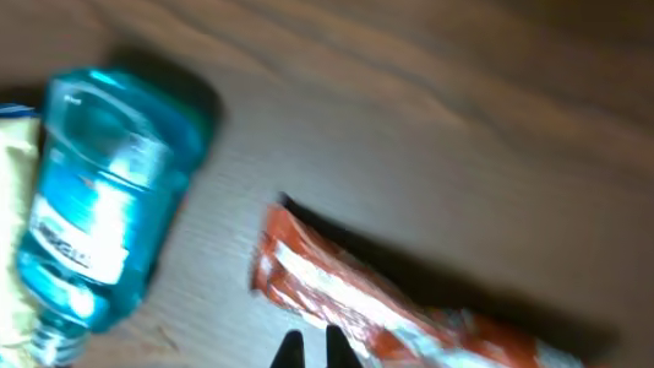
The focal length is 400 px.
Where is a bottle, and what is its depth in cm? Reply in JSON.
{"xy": [127, 135], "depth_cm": 17.7}
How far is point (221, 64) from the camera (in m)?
0.20
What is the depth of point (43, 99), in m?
0.23
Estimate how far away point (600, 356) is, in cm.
19.1
